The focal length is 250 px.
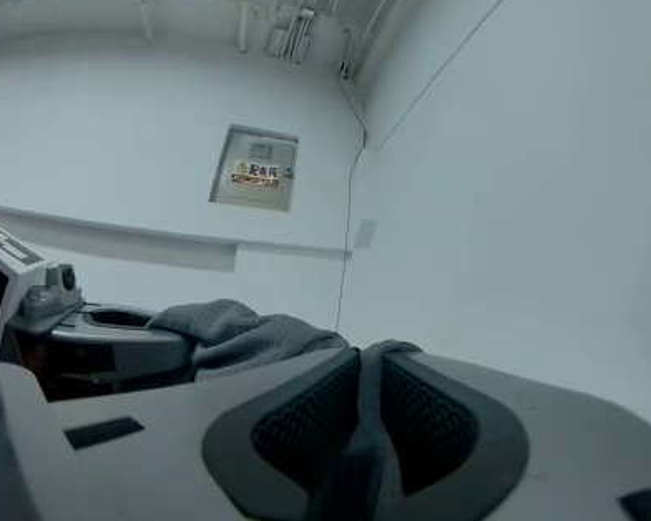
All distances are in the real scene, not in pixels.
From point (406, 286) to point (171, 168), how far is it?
1.47 metres

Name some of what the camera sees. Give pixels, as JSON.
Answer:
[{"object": "cloth", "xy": [367, 433]}]

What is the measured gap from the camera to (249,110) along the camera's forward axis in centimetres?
154.0

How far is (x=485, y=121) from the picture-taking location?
2.100 ft

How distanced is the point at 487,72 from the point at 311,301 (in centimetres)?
136.4

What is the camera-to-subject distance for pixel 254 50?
1.65 metres

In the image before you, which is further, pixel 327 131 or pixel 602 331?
pixel 327 131

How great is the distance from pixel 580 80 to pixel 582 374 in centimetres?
70.9

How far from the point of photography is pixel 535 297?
494 millimetres

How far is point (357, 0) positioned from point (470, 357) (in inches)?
87.98

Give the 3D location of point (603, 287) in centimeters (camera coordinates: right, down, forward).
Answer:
(55.5, 8.3, 32.5)

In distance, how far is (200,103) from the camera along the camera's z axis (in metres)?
1.47

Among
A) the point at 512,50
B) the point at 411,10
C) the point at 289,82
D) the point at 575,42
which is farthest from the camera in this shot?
the point at 289,82

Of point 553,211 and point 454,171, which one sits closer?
point 553,211

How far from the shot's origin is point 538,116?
1.469 ft

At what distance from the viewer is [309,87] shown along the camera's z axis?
66.46 inches

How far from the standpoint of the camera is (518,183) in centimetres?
53.6

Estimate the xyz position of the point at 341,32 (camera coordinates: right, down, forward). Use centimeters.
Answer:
(3.8, -171.4, 144.5)
